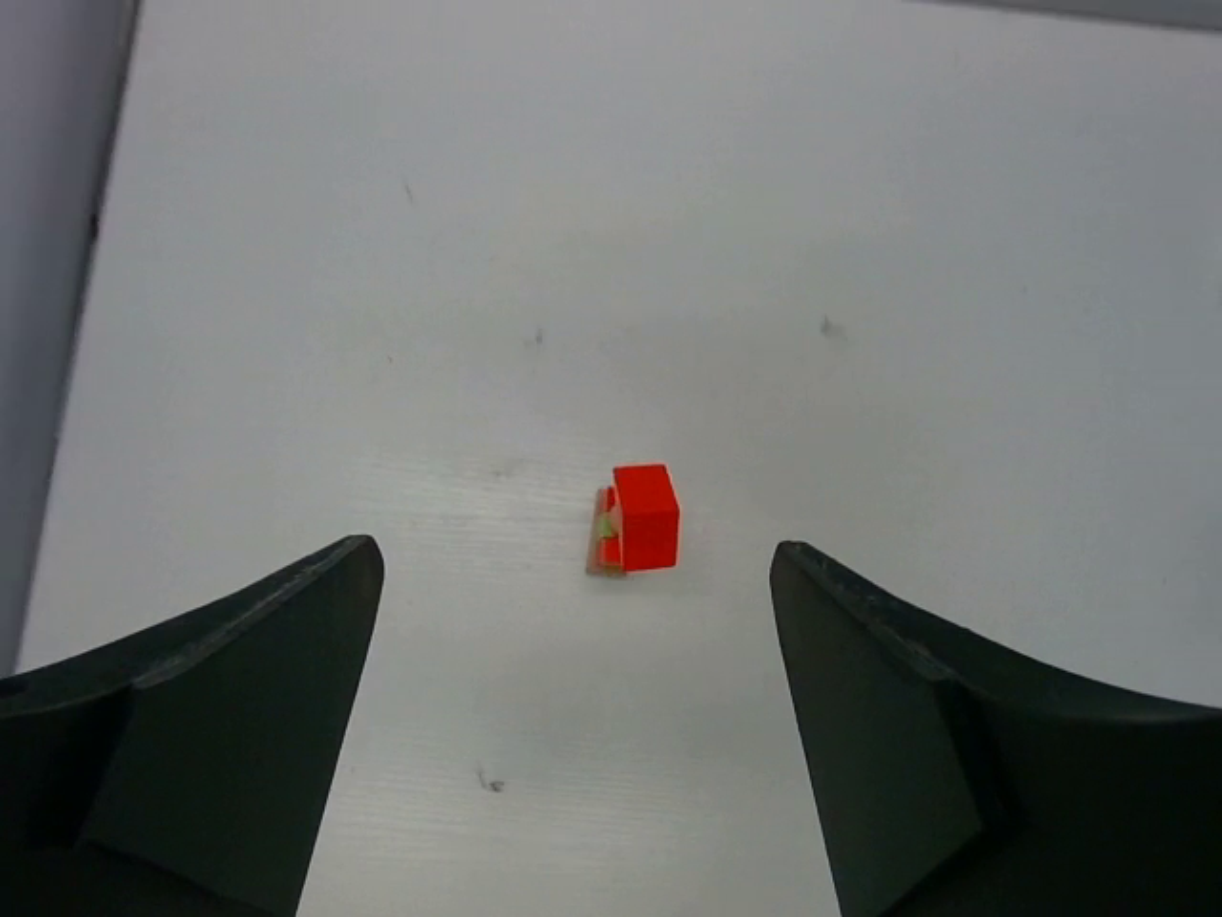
Side to side, the width of the red block at (646, 497) is about 26mm.
The object referred to as the red block at (646, 497) is roughly 47mm long.
